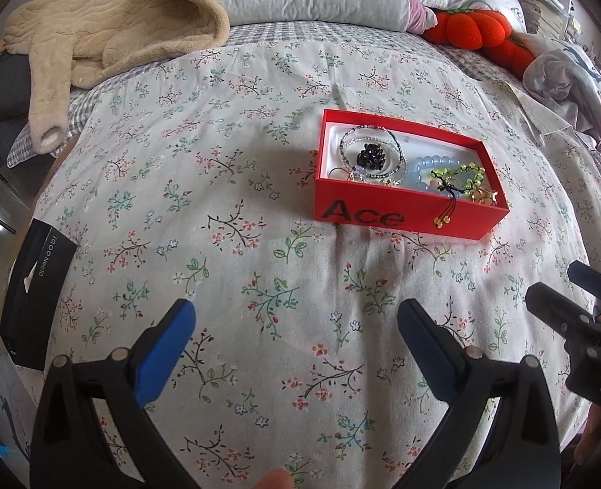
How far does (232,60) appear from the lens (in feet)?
1.11

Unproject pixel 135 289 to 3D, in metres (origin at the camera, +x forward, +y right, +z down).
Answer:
(0.186, -0.150, 0.043)

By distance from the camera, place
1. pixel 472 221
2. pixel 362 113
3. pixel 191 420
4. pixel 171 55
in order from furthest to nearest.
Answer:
pixel 171 55
pixel 362 113
pixel 472 221
pixel 191 420

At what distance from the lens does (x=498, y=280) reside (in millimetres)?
183

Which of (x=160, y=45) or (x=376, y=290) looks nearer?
(x=376, y=290)

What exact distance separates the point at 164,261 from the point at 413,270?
0.22 m

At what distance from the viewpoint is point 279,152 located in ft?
0.83

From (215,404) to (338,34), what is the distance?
650mm

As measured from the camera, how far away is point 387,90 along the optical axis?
0.34m

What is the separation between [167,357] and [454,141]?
0.940ft

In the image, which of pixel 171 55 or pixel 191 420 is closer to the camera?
pixel 191 420

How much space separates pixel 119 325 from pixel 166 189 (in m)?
0.15

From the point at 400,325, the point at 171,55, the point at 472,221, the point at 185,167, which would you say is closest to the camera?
the point at 400,325

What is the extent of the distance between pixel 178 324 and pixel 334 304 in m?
0.13

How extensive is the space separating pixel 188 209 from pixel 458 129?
1.220 ft

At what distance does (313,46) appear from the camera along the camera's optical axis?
0.34 m

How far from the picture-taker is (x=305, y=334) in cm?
17.8

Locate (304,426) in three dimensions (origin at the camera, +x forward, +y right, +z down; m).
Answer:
(0.141, 0.004, 0.130)

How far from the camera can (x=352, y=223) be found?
21.5 cm

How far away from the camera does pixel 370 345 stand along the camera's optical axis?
0.17m

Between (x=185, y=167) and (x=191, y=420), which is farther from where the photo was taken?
(x=185, y=167)

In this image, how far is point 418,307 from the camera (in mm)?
99

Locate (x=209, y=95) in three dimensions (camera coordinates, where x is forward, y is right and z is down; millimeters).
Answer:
(347, -157, -256)
